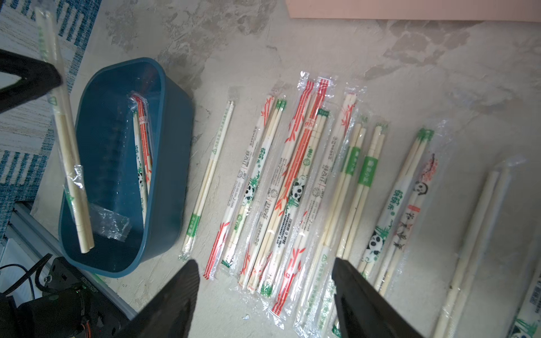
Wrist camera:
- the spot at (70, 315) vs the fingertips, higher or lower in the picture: lower
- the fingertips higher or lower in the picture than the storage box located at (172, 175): lower
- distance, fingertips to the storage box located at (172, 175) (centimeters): 19
